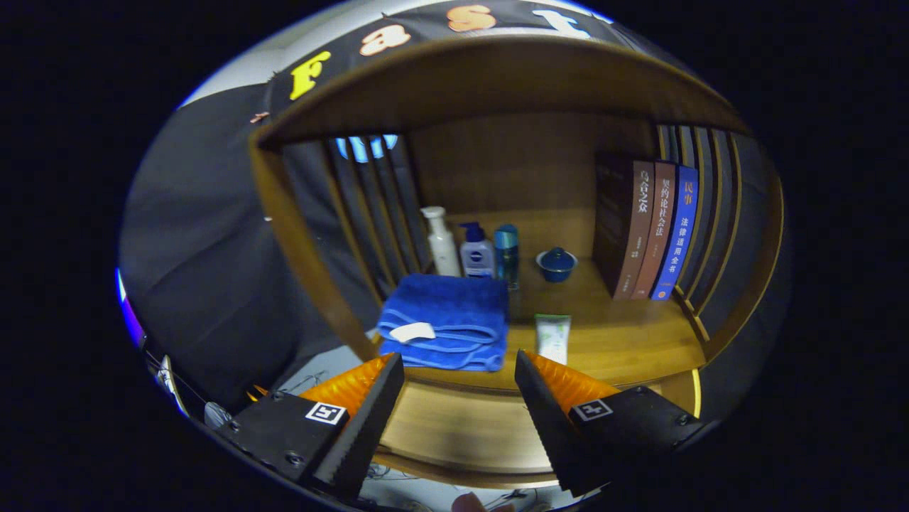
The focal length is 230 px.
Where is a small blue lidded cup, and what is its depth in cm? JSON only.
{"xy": [556, 264], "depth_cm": 39.7}
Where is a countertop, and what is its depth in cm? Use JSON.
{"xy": [625, 334], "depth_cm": 27.5}
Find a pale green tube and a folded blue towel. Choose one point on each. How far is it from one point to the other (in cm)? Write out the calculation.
Pale green tube: at (552, 338), depth ~ 30.3 cm
Folded blue towel: at (447, 320), depth ~ 30.6 cm
Offset in the image plane ~ 15.5 cm
Depth offset = 30.6 - 30.3 = 0.3 cm
Distance = sqrt(offset in the image plane**2 + depth offset**2) = sqrt(15.5**2 + 0.3**2) = 15.5 cm
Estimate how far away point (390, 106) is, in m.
0.19
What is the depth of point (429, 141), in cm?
41.9
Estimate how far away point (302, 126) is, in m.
0.14
